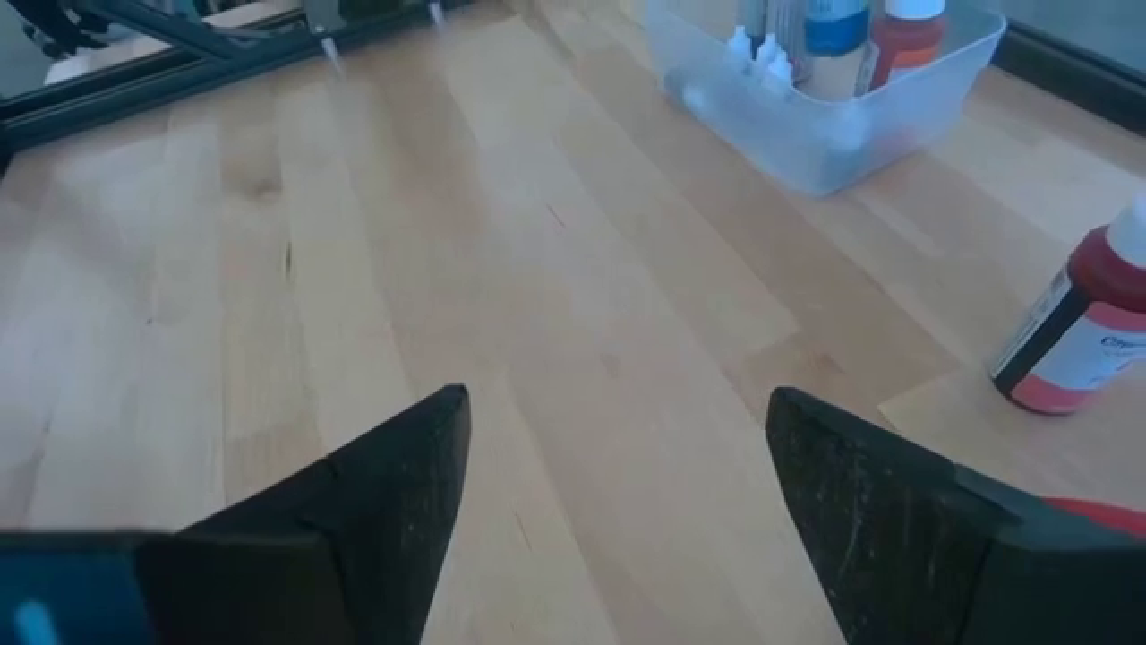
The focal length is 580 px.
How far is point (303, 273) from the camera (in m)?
0.36
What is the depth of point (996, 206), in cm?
31.1
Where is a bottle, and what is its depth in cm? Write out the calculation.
Pixel: (908, 27)
Opposite edges: (870, 39), (933, 58)
Apparent span = √((933 - 870)² + (58 - 39)²) = 66 px
Actual span ≈ 3.4 cm
Distance from the camera = focal length × actual span / apparent span = 580 × 3.4 / 66 = 29.9 cm
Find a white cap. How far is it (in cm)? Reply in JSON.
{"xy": [1128, 226], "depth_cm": 17.9}
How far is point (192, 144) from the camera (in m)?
0.48
